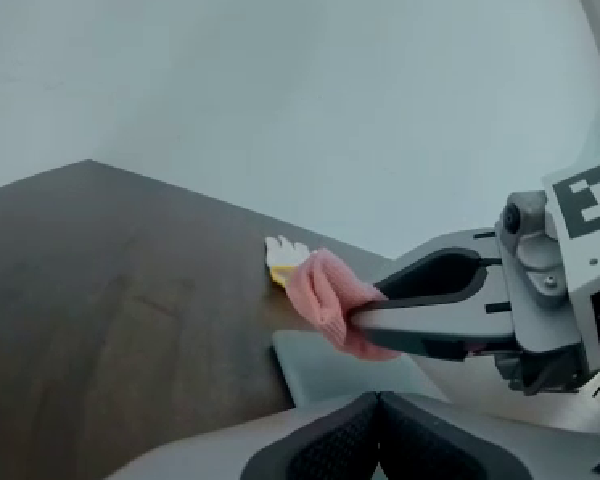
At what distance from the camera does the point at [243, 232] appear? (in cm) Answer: ~46.7 cm
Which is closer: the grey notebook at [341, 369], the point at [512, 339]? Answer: the point at [512, 339]
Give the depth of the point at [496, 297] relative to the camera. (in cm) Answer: ~9.7 cm
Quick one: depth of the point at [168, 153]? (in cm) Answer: ~56.1 cm
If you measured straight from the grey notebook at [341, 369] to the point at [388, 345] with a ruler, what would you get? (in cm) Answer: ~7.9 cm
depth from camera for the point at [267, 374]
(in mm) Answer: ~181 mm
